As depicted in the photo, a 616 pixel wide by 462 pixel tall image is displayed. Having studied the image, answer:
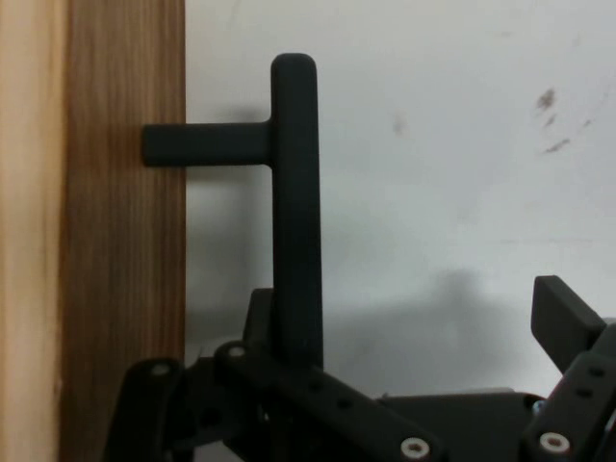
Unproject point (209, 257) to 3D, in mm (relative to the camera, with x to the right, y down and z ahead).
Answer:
(-39, 11, 230)

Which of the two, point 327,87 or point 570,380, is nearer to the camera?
point 570,380

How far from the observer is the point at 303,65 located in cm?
17.2

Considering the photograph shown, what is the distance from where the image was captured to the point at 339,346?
0.22 m

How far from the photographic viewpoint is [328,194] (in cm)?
22.7

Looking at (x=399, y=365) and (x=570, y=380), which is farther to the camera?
(x=399, y=365)

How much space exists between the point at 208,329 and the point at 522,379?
0.12 m

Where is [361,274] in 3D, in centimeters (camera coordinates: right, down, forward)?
(2.0, 1.7, 22.4)

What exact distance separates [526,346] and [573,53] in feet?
0.39

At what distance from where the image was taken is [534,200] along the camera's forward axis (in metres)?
0.23

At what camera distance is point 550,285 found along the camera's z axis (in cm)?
17.3

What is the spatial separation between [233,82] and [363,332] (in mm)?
112

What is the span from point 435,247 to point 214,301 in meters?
0.09

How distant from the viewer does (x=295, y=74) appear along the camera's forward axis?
0.17 meters

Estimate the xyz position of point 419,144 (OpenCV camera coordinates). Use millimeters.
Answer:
(43, -34, 229)

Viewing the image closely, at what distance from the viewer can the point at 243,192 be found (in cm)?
23.2

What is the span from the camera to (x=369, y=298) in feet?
0.73

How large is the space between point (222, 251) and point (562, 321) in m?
0.12

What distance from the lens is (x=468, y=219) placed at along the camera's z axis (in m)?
0.23

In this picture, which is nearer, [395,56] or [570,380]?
[570,380]
